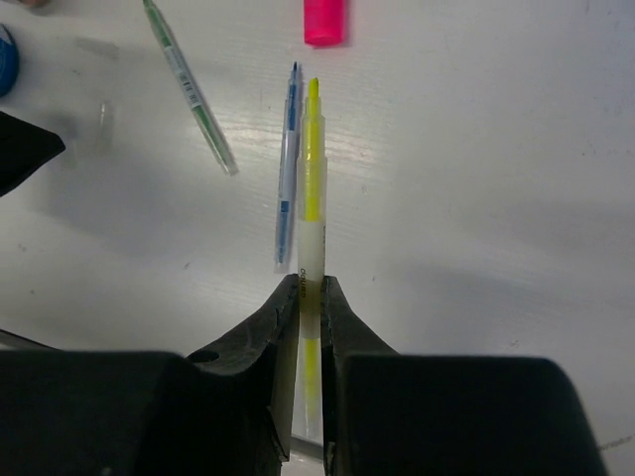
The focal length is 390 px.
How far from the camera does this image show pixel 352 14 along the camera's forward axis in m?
0.252

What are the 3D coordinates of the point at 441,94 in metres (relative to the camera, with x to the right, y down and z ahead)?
(0.073, -0.089, 0.245)

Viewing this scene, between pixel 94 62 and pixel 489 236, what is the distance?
320 mm

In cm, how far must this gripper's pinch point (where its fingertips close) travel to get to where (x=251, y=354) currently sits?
7.4

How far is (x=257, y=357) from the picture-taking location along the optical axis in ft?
0.235

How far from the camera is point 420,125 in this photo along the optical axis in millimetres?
251

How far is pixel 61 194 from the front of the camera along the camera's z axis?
32.2 cm

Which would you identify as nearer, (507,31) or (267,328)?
(267,328)

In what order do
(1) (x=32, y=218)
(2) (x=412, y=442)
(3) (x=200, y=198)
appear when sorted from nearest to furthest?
1. (2) (x=412, y=442)
2. (3) (x=200, y=198)
3. (1) (x=32, y=218)

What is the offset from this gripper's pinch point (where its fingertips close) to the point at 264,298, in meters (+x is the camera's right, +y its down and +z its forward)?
(-0.040, 0.028, 0.141)

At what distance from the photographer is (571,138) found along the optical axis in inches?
9.11

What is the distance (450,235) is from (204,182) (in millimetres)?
180

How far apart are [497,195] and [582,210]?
0.164 feet

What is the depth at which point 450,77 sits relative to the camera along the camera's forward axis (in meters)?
0.243

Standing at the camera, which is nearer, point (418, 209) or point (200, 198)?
point (418, 209)

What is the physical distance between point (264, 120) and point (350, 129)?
0.062 metres

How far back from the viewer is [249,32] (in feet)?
0.883

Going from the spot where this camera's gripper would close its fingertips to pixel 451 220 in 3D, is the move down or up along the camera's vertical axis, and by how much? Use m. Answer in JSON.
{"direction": "up", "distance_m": 0.029}

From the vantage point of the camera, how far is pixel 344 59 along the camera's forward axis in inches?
10.10

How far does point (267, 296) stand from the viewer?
0.950 feet

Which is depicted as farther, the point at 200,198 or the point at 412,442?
the point at 200,198

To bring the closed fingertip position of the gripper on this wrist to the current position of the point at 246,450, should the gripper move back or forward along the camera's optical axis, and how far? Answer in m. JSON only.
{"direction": "back", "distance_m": 0.092}

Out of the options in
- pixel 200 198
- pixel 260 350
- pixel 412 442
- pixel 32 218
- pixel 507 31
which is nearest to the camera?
pixel 412 442

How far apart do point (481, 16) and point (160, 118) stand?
232 millimetres

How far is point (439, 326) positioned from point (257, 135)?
18.3 cm

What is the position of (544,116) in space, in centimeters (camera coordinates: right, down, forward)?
(13.2, -7.2, 23.3)

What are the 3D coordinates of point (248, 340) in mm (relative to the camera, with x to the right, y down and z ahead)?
(-17, 23, 84)
